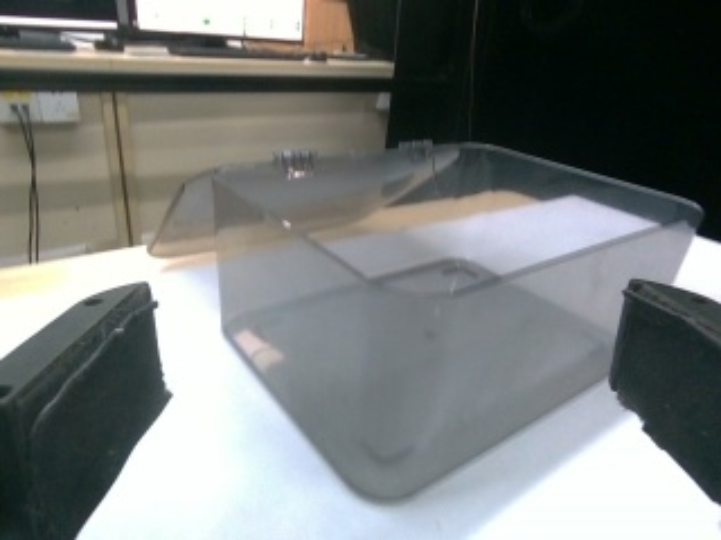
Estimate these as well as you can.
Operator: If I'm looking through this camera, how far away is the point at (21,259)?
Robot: Around 124 centimetres.
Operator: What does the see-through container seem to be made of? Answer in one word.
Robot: Plastic
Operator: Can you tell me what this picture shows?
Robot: An open, see-through grey box with a hinged lid sits on a white surface between two dark gripper fingers, with a desk and monitors in the background.
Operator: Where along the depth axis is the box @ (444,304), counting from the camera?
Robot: Somewhere near 16 centimetres.
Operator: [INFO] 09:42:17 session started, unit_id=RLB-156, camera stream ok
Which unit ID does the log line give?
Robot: RLB-156
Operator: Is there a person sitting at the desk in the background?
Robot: No, nobody is visible.
